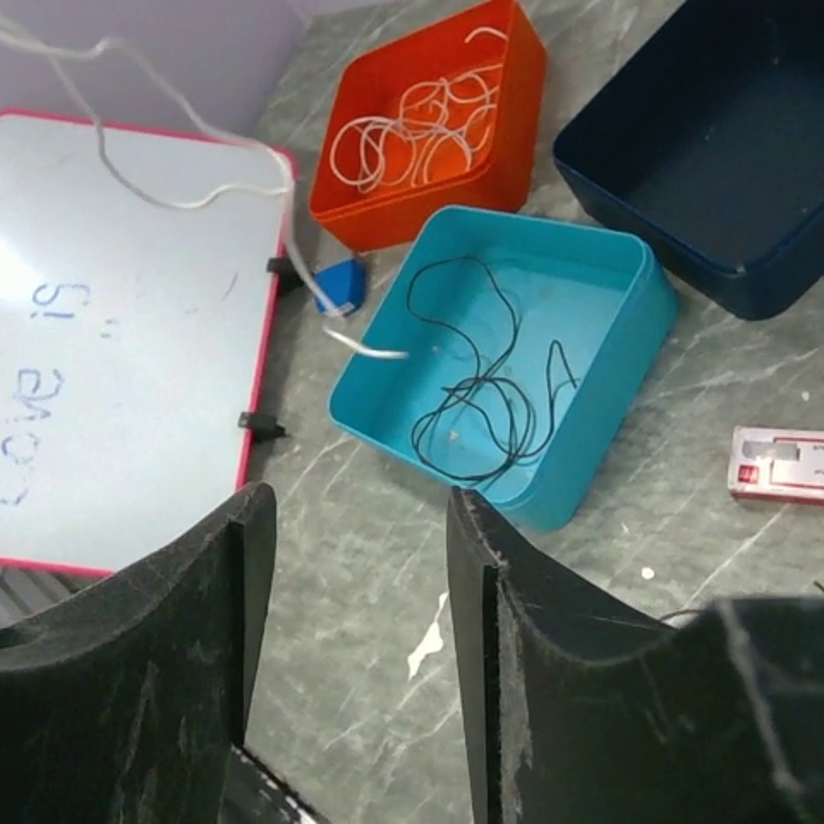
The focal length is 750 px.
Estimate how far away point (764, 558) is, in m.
0.39
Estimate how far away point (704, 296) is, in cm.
46.6
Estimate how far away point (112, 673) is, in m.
0.06
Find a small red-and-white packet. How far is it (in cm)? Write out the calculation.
Position in the image: (792, 464)
Edge pixels: (807, 504), (811, 432)
Size in pixels = sqrt((811 - 807)**2 + (504 - 432)**2) = 72 px
Actual size ~ 3.8 cm
Depth = focal length * actual size / size in pixels = 750 * 3.8 / 72 = 39.6 cm
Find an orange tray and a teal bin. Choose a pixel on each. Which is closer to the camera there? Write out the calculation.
Orange tray: pixel (373, 218), depth ~ 62.1 cm
Teal bin: pixel (529, 308), depth ~ 53.8 cm
Compare the depths: 53.8 < 62.1
Closer to the camera: teal bin
